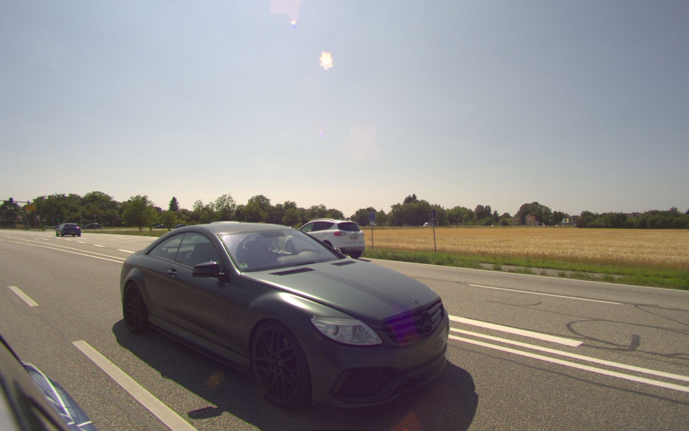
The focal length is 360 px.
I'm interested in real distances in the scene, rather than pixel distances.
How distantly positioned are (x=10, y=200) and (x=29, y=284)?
94.4m

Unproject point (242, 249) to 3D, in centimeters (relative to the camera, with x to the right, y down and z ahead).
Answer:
(-142, 51, 528)

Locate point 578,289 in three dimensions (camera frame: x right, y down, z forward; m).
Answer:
(5.59, 1.72, 8.37)

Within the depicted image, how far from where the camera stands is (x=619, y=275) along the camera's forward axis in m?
12.9

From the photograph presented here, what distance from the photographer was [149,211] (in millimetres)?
72802

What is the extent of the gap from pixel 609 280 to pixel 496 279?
3939 mm

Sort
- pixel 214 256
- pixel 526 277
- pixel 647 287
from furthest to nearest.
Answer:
pixel 526 277 > pixel 647 287 > pixel 214 256

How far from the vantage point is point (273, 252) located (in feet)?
17.5

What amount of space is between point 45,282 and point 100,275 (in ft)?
4.08

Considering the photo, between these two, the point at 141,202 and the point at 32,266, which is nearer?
the point at 32,266

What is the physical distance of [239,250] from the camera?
5.27 metres

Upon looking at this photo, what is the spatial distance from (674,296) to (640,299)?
3.34 feet

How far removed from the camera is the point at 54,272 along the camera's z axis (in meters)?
11.0

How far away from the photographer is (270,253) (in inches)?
209

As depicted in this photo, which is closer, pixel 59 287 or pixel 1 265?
pixel 59 287

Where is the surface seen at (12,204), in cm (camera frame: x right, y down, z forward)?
(-7158, -208, 7831)

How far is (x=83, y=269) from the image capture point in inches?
444

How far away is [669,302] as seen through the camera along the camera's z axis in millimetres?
6855

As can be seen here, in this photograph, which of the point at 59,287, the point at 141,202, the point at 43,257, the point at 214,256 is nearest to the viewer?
the point at 214,256

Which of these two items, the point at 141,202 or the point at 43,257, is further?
the point at 141,202

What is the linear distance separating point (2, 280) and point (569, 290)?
47.2ft

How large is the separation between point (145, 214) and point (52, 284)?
71232 millimetres

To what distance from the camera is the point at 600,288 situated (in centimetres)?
857
